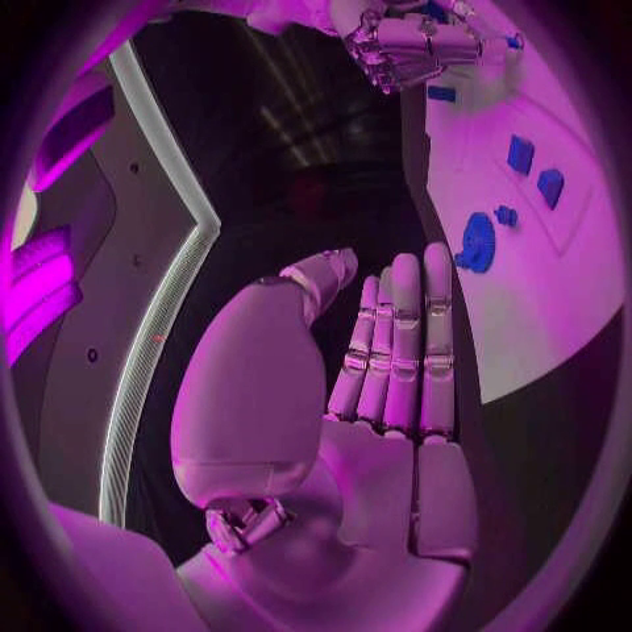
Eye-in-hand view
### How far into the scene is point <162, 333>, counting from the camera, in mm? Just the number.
943

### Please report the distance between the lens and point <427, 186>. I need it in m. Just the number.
0.294

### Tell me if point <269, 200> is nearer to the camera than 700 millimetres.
No

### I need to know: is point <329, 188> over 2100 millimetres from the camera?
No

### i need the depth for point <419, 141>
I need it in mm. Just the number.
269

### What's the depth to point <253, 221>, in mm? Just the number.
1158

